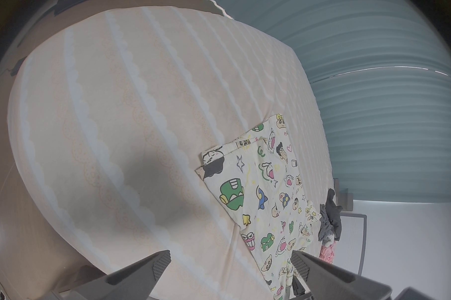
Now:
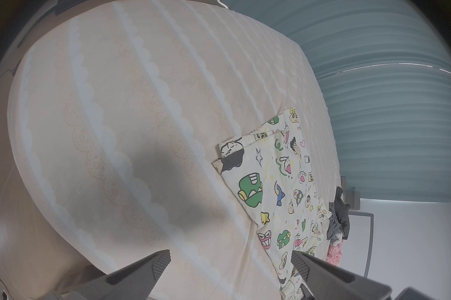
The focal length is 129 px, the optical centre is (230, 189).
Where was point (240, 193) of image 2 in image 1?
[221, 197]
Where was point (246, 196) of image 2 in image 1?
[227, 200]
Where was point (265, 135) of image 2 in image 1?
[248, 142]
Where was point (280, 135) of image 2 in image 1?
[262, 142]
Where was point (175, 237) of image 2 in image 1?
[161, 237]
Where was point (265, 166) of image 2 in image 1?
[247, 171]
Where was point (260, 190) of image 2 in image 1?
[241, 194]
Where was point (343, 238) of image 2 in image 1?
[335, 239]
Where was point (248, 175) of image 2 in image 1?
[229, 180]
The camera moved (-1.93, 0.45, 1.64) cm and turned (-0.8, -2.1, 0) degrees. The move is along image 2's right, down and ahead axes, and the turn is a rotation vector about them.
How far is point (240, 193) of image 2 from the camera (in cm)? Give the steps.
In image 1: (221, 197)
Lens distortion: small
With the camera's turn undone = (221, 197) rotated by (0.8, 2.1, 0) degrees = (226, 195)
Parallax in x = 226 - 240 = -14 px
Pixels from centre = 226 - 230 = -4 px
Depth = (focal length * move right - pixels from centre * move ahead) / parallax = (129 * (-1.93) - (-4) * 1.64) / (-14) = (-248.97 - (-6.56)) / (-14) = -242.41 / (-14) = 17.3 cm
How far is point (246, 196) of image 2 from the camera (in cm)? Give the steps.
In image 1: (227, 200)
Lens distortion: small
With the camera's turn undone = (227, 200) rotated by (0.8, 2.1, 0) degrees = (232, 198)
Parallax in x = 232 - 246 = -14 px
Pixels from centre = 232 - 230 = 2 px
Depth = (focal length * move right - pixels from centre * move ahead) / parallax = (129 * (-1.93) - 2 * 1.64) / (-14) = (-248.97 - 3.28) / (-14) = -252.25 / (-14) = 18.0 cm
